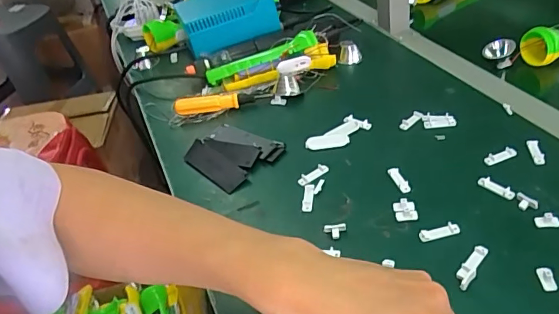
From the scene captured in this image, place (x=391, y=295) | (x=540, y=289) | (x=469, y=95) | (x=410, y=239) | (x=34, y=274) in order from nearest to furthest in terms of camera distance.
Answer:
(x=391, y=295), (x=34, y=274), (x=540, y=289), (x=410, y=239), (x=469, y=95)

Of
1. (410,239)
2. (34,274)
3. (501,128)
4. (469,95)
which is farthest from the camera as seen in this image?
(469,95)

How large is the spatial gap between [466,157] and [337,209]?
0.516 feet

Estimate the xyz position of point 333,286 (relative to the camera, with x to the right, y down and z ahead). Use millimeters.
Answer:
(32, 75, 267)

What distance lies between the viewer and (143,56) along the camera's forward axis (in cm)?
79.4

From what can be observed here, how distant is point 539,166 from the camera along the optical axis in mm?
457

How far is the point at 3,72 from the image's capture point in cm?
195.6

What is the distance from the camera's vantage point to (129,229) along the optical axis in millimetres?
330

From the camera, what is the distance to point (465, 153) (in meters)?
0.489

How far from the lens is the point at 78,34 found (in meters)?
2.374

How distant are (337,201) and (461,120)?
20.1cm

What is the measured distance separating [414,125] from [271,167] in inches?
7.19

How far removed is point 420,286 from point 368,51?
527 mm

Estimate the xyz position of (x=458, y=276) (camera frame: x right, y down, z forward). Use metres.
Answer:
(0.147, 0.098, 0.365)

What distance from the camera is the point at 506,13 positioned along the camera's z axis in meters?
1.260

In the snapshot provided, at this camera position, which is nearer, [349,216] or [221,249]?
[221,249]

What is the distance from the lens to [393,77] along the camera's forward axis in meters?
0.646

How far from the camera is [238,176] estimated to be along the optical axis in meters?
0.517

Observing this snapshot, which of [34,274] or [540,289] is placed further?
[540,289]

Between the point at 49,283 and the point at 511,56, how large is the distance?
2.000 ft

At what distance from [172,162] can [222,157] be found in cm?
6.5

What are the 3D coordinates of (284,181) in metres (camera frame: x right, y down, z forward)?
(0.007, 0.027, 0.505)

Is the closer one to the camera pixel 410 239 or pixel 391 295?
pixel 391 295
